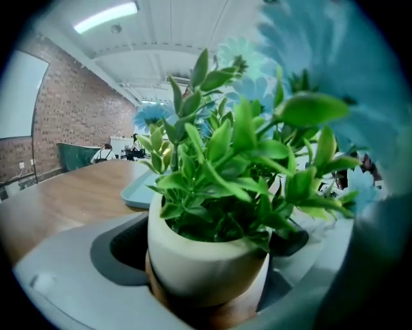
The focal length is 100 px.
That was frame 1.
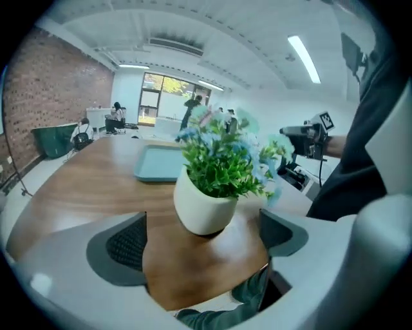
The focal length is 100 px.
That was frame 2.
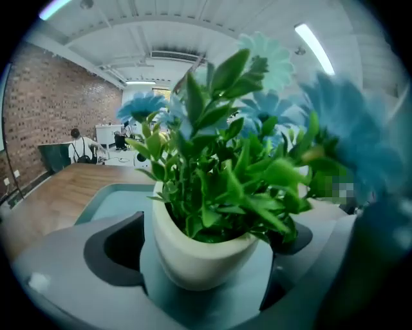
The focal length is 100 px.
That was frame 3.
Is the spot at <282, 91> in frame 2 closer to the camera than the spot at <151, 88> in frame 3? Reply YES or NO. YES.
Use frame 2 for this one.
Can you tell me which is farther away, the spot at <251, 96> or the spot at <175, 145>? The spot at <251, 96>.
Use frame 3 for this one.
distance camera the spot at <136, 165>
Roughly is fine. 1.6 m.
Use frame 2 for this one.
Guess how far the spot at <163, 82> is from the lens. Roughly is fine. 3.7 m.
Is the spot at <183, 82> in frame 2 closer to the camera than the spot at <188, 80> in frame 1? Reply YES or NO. NO.
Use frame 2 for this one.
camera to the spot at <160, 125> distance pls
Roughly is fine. 3.7 m.
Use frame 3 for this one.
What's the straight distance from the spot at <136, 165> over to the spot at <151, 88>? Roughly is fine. 4.4 m.
